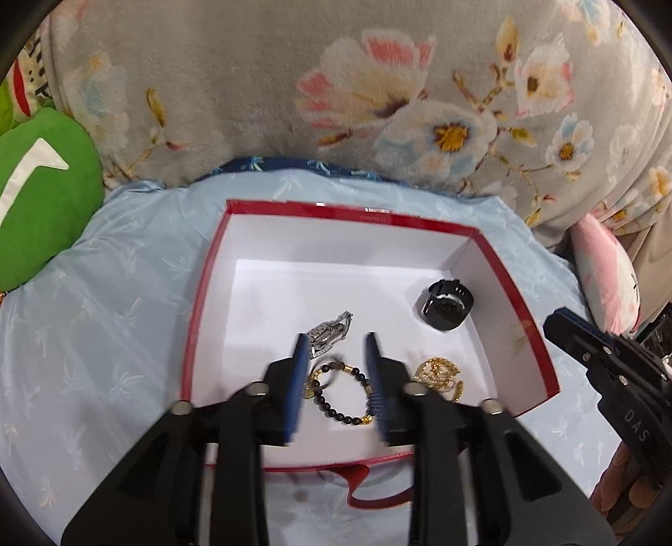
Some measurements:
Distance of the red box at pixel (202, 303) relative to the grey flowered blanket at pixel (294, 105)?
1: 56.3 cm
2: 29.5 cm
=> 2
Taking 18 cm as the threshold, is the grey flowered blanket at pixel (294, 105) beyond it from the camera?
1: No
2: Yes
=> 2
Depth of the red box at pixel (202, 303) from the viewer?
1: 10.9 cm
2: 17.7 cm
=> 2
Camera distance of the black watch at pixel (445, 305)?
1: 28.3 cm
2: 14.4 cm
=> 1
